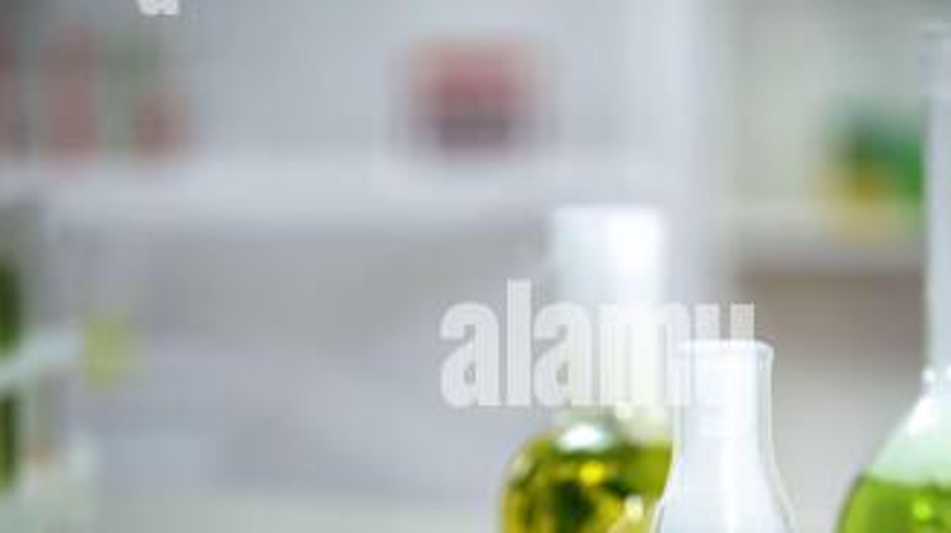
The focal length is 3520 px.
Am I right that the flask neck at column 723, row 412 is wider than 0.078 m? No.
